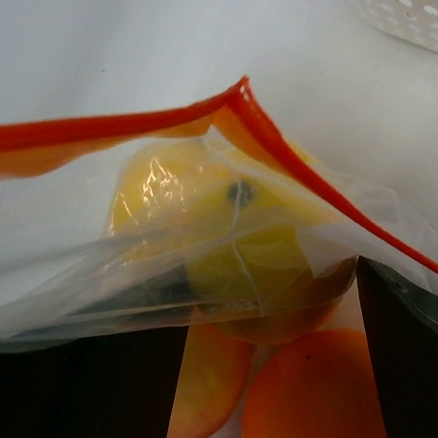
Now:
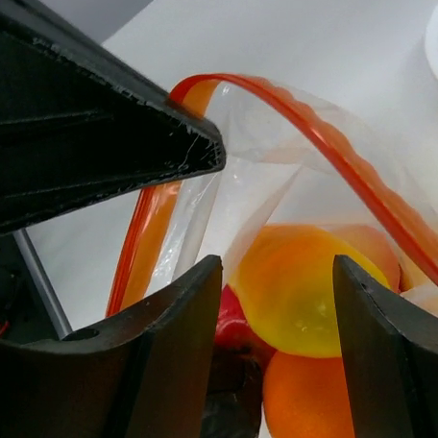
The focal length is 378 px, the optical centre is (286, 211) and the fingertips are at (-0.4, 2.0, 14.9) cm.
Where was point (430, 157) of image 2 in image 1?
[339, 75]
